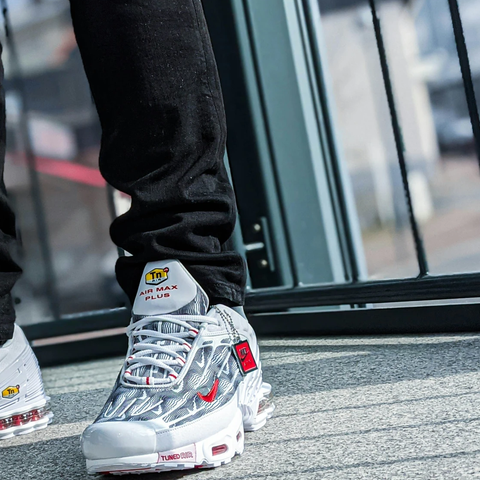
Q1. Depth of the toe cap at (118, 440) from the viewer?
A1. 40.9 inches.

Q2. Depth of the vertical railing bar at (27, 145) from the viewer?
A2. 71.4 inches.

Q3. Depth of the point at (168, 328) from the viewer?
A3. 44.7 inches.

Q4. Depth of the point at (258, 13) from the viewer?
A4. 63.1 inches.

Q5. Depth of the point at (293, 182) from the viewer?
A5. 63.8 inches.

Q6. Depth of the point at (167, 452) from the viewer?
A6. 41.3 inches.

